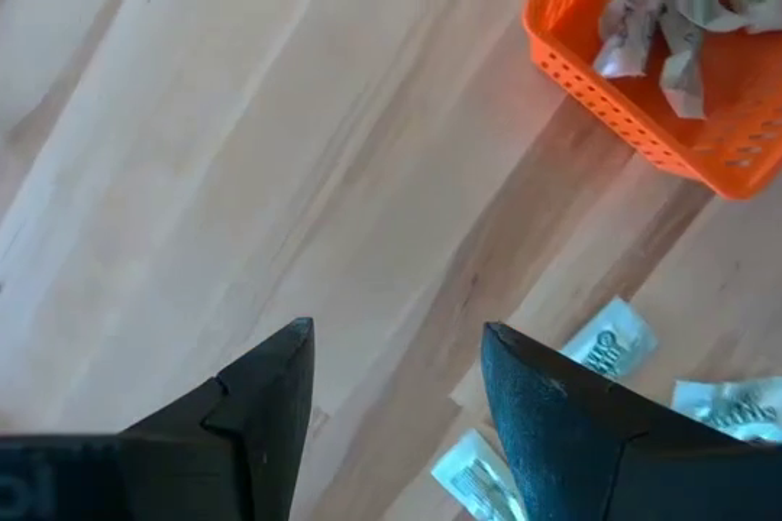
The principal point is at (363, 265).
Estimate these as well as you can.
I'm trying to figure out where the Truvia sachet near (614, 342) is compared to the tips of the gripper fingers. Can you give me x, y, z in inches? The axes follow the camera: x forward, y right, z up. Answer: (5.2, 4.7, -0.8)
